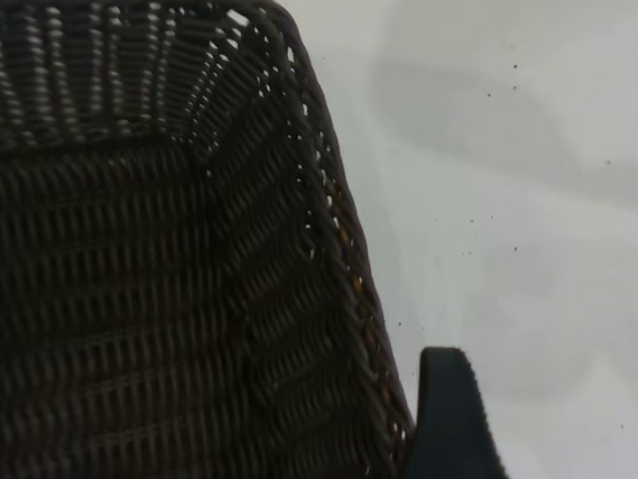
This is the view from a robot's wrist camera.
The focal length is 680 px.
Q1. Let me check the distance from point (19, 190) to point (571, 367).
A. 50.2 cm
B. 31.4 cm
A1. B.

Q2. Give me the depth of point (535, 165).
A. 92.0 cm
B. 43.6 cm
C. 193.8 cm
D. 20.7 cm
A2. B.

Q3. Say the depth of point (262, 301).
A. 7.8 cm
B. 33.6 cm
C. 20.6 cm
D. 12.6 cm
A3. B.

